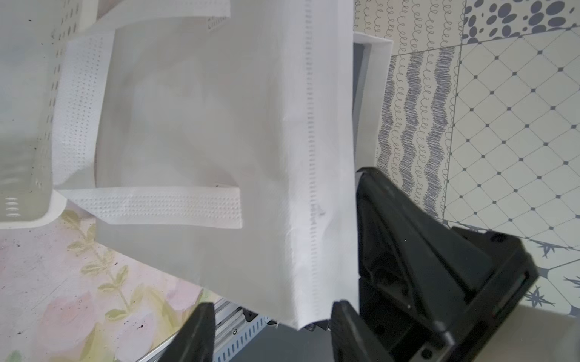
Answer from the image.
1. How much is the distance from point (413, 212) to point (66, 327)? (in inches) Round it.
Approximately 15 in.
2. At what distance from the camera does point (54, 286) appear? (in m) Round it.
Looks like 0.27 m.
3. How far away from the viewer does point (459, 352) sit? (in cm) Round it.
14 cm, roughly.
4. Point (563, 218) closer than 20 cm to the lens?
no
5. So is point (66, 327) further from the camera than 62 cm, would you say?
no
